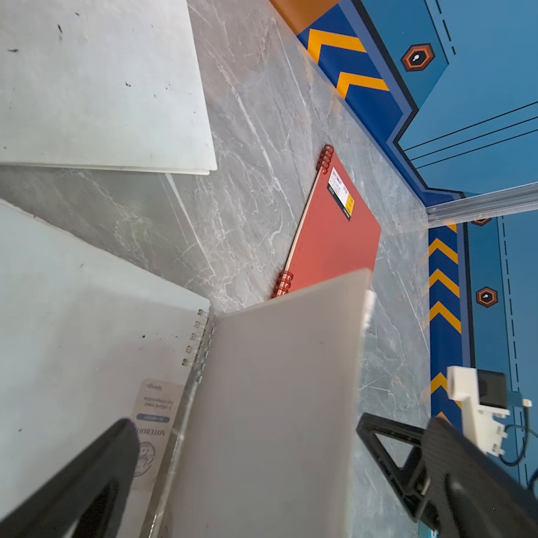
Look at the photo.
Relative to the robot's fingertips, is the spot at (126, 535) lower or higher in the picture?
lower

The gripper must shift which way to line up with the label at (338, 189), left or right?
right

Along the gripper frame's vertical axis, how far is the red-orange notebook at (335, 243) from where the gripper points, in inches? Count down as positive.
3.1

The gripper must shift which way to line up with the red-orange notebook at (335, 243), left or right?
right

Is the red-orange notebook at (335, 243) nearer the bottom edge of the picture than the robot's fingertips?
no

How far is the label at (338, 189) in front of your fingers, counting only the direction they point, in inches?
14.9

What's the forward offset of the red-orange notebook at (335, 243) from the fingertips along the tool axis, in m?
0.327

